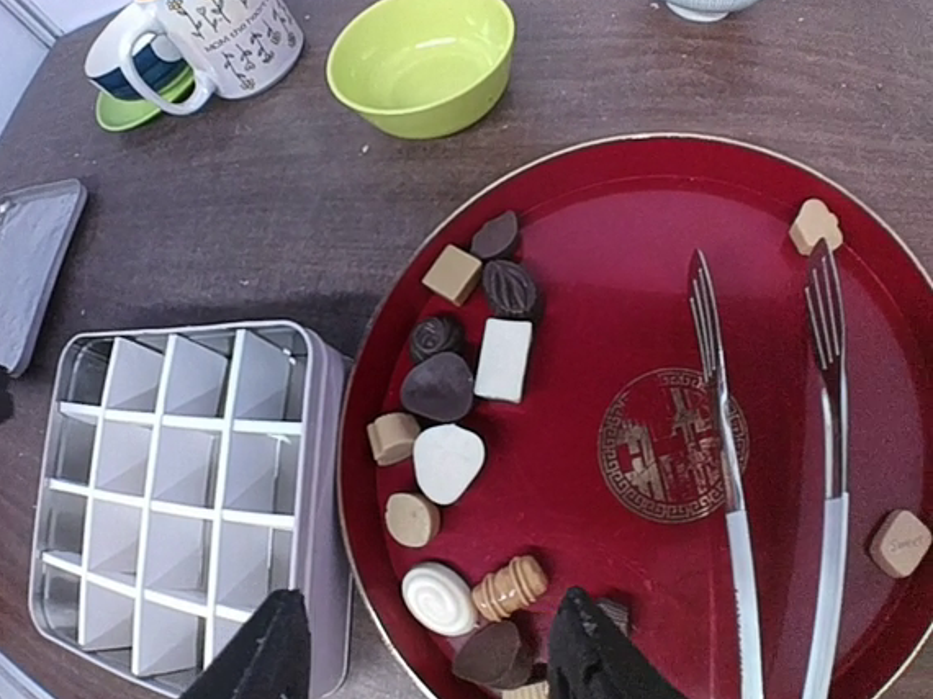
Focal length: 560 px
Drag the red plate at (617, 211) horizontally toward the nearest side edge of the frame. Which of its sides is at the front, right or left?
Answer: right
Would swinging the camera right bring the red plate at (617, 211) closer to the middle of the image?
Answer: yes
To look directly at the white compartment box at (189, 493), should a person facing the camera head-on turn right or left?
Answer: right
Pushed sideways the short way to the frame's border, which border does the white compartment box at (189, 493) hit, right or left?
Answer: left
